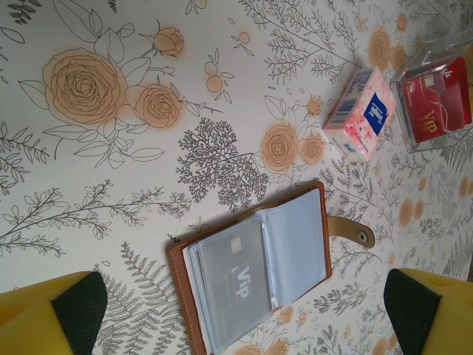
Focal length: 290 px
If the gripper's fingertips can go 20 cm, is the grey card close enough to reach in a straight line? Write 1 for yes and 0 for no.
1
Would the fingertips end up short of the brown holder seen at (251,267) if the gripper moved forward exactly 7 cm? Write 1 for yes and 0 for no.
1
